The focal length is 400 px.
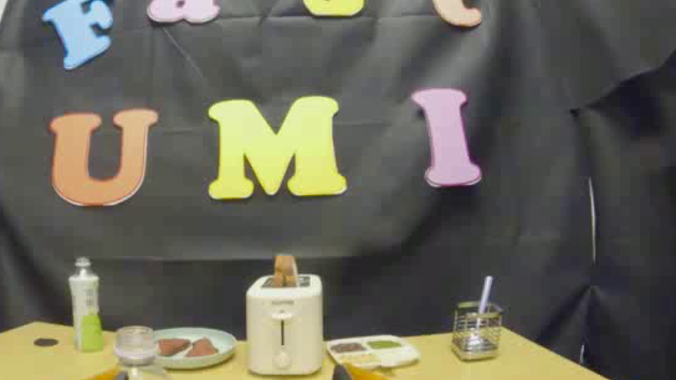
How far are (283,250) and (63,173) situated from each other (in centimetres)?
61.2

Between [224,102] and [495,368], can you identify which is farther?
[224,102]

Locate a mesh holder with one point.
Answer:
[477, 330]

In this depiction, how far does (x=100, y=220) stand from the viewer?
850 mm

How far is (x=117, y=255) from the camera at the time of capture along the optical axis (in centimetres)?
84.1

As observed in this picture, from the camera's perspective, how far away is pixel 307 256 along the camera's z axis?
0.911 meters

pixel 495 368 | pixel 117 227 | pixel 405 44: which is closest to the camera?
pixel 495 368

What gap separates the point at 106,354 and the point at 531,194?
1.116 metres

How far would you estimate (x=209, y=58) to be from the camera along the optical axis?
0.968 metres

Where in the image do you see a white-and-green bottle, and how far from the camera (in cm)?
(85,306), 61.2 cm

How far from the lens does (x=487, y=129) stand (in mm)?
1039

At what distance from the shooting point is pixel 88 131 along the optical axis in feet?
2.908

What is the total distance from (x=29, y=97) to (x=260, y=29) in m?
0.706

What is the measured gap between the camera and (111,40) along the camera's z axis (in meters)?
0.943

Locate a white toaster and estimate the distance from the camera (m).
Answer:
(285, 324), 0.587 m

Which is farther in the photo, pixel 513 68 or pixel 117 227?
pixel 513 68

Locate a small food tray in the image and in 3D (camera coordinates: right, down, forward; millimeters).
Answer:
(374, 352), at (79, 322, 655)

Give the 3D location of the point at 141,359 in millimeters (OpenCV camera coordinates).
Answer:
(-113, 117, 198)

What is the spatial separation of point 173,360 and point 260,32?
92.7cm

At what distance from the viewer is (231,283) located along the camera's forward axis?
34.36 inches

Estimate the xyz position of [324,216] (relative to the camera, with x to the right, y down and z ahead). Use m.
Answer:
(-0.029, 0.071, 0.937)
